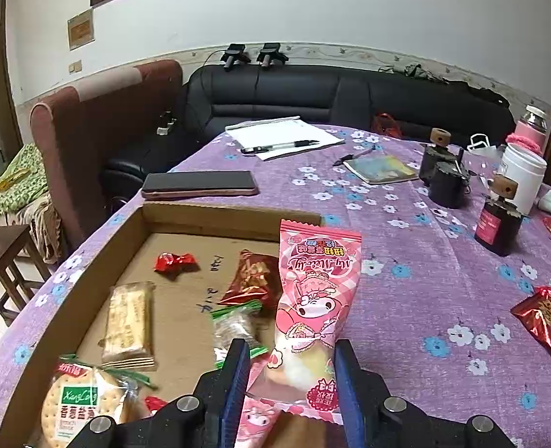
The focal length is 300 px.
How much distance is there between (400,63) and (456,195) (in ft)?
4.506

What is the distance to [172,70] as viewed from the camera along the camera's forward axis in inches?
62.10

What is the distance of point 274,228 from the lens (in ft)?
1.006

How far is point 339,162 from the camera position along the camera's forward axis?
50.2cm

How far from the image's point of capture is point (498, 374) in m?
0.173

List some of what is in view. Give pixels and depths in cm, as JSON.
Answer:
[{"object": "pink snack packet", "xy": [316, 294], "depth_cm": 12.1}, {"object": "wafer bar", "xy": [129, 323], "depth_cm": 20.8}, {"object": "purple flowered tablecloth", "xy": [415, 274], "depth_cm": 27.4}, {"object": "red candy", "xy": [175, 264], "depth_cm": 26.8}, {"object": "phone", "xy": [202, 184], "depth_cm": 40.3}, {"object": "round cracker pack", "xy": [76, 408], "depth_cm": 13.7}]

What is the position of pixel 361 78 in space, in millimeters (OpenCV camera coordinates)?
(417, -749, 1332)

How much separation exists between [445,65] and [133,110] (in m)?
1.667

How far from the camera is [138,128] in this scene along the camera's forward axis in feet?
4.553

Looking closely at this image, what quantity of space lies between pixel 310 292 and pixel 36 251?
1.376 m

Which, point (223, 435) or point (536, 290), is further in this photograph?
point (536, 290)

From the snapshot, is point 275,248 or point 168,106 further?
point 168,106

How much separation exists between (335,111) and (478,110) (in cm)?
76.3

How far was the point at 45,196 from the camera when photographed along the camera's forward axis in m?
1.285

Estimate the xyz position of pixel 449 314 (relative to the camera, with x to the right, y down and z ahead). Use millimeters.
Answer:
(161, 79, 231)

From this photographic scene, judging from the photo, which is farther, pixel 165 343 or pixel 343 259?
pixel 165 343

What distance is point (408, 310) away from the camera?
9.36 inches

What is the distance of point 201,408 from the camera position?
70mm
